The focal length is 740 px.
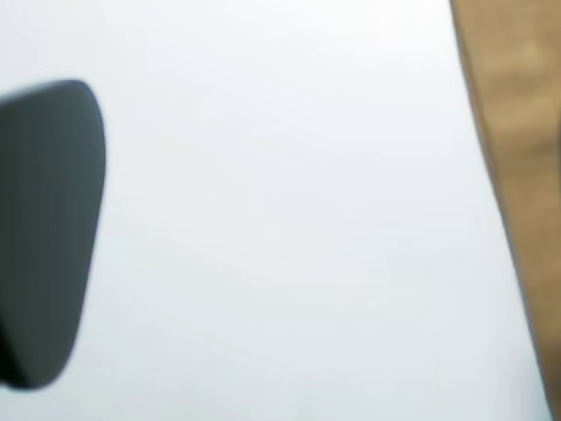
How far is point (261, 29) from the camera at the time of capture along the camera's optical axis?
231 mm

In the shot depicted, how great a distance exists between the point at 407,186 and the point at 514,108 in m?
0.039

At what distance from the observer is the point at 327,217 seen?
9.00 inches

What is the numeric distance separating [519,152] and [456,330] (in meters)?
0.056

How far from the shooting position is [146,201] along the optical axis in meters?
0.253

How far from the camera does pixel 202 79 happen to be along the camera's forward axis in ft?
0.789

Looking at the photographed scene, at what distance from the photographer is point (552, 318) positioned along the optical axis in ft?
0.673

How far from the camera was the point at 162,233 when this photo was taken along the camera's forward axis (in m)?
0.252

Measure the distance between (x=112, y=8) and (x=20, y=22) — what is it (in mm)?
39

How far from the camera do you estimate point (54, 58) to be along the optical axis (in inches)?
10.32

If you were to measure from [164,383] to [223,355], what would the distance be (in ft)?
0.083

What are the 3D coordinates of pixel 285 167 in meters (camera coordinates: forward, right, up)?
(0.232, 0.002, 0.014)

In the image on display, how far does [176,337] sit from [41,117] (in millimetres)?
176

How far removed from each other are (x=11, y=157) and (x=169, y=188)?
168 mm

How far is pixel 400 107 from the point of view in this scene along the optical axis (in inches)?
8.53

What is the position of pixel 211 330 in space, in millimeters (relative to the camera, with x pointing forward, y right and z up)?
(249, -22, -39)

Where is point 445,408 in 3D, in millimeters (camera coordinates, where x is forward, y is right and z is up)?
(220, 50, -59)

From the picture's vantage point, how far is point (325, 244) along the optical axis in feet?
0.755
